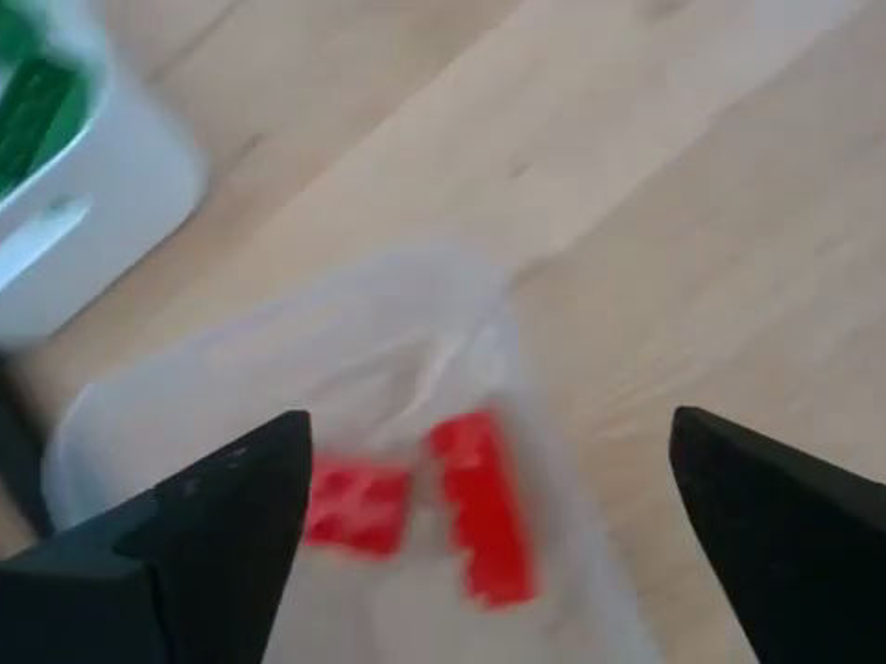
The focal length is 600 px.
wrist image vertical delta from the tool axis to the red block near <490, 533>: 0.091 m down.
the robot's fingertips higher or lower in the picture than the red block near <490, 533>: Higher.
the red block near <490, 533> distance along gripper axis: 0.090 m.
